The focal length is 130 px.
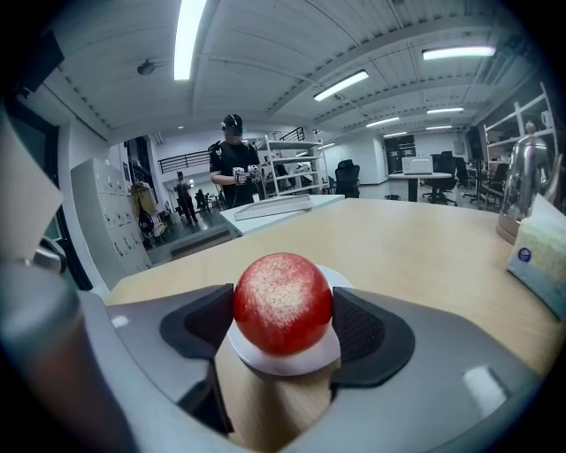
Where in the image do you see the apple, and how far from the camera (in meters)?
[281,303], 0.070 meters

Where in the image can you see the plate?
(285,360)

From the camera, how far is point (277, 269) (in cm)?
8.3

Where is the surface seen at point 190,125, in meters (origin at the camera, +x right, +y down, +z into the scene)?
(-2.064, -2.145, 2.216)

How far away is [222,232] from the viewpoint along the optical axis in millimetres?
2628

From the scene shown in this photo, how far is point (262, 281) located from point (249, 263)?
20.2 centimetres

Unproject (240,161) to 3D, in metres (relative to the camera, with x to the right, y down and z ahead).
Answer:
(-0.430, -0.595, 1.215)

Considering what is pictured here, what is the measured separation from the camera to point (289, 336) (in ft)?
0.221

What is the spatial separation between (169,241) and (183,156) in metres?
6.177

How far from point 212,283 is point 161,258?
8.949 feet

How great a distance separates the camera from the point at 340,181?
7.957 ft

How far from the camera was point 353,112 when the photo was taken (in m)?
3.338

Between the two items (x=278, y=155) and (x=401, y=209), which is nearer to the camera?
(x=401, y=209)

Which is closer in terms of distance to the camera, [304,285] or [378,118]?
[304,285]

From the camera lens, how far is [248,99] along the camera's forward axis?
2.239 m

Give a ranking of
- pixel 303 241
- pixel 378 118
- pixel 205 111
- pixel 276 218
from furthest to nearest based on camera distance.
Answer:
pixel 378 118 → pixel 205 111 → pixel 276 218 → pixel 303 241

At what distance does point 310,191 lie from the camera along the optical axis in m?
4.682

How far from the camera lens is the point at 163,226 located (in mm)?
2608

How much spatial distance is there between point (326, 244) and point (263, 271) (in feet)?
0.705
